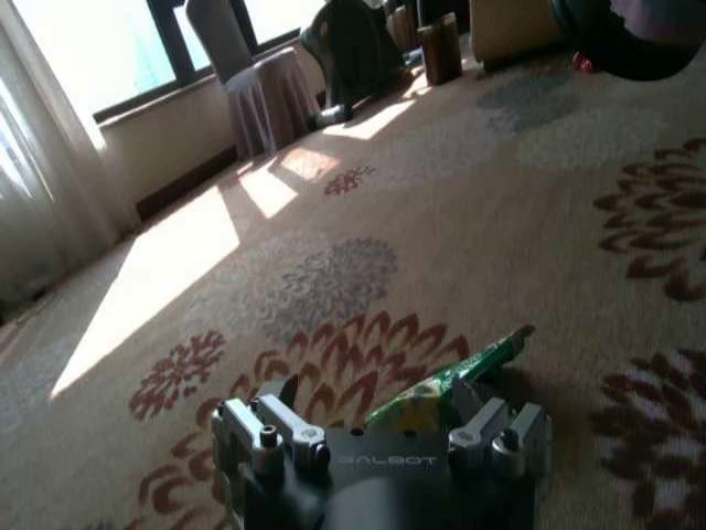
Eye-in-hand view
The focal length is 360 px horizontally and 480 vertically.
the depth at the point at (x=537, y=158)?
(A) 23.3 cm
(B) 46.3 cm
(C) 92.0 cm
C
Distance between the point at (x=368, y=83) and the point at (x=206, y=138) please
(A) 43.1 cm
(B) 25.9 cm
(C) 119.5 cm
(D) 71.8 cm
C
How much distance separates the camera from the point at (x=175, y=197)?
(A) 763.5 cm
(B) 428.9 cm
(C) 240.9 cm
C
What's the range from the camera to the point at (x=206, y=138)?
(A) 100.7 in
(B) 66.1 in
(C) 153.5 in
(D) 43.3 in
A
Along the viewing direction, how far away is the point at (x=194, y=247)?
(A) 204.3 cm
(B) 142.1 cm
B
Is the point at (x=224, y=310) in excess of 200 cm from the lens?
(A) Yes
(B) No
B
